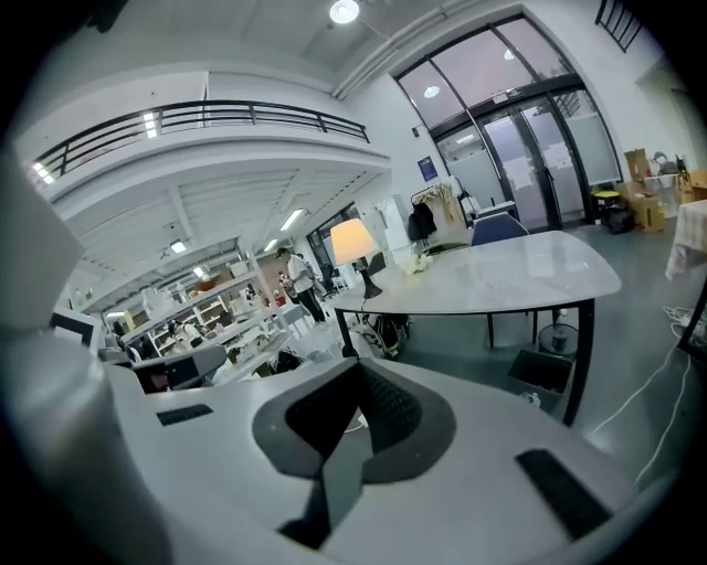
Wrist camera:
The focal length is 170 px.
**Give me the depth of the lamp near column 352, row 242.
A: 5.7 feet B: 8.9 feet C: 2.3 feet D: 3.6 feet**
C

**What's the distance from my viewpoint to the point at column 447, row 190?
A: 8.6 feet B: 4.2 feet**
A

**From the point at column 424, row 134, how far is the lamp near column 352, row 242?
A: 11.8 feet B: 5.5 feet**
A

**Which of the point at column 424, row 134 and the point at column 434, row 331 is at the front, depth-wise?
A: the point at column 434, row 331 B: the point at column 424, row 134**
A

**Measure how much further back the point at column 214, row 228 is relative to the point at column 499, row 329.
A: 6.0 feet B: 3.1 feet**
A

